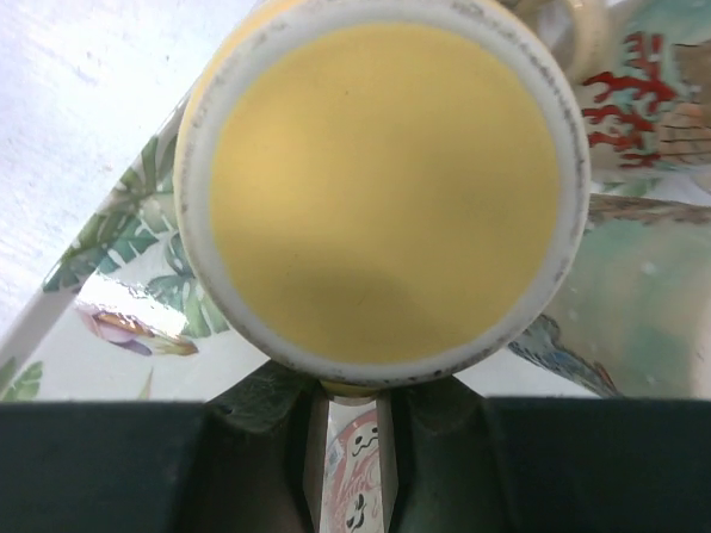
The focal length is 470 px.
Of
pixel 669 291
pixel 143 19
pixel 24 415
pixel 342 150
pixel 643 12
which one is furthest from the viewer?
pixel 143 19

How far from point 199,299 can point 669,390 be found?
0.197 m

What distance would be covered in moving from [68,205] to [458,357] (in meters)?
0.215

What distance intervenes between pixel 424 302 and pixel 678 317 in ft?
0.331

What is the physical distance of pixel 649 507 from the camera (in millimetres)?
30

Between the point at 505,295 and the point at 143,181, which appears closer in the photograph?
the point at 505,295

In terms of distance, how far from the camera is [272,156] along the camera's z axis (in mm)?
61

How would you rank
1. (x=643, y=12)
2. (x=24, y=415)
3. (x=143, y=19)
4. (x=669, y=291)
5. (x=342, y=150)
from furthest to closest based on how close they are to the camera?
(x=143, y=19), (x=643, y=12), (x=669, y=291), (x=342, y=150), (x=24, y=415)

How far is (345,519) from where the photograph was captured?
8.08 inches

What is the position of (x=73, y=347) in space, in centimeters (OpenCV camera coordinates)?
(-13.6, 3.9, 22.7)

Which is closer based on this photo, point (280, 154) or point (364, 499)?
point (280, 154)

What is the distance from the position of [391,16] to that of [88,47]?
0.212 metres

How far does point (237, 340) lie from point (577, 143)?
20.6 cm

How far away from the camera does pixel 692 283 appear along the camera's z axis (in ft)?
0.421

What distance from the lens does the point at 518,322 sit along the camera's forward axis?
2.85 inches

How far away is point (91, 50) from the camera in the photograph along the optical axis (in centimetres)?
21.2

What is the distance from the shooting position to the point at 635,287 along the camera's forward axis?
0.144 m

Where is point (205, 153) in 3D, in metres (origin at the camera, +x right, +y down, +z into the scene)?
(-0.019, -0.015, 0.061)

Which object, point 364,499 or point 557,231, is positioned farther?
point 364,499

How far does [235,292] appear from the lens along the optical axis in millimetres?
69

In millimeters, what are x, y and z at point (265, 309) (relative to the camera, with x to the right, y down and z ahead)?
(-13, 6, 70)

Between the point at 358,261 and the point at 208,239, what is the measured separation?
0.070ft

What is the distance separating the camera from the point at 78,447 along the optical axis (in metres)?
0.032
